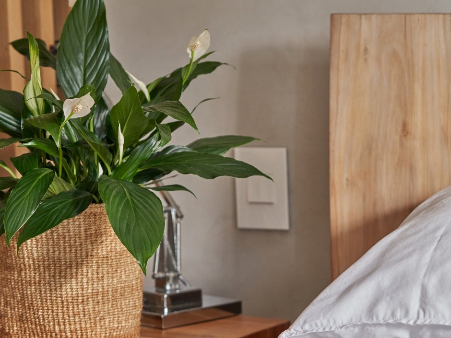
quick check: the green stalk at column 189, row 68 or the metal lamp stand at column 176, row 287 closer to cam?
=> the green stalk
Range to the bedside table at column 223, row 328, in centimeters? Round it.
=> roughly 109 cm
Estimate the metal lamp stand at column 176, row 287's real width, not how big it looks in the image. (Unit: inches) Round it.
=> roughly 5 in
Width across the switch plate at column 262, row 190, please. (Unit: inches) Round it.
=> roughly 3 in
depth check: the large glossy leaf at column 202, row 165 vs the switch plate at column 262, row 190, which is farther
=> the switch plate
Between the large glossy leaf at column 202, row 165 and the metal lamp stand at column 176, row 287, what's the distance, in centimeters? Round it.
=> roughly 27 cm
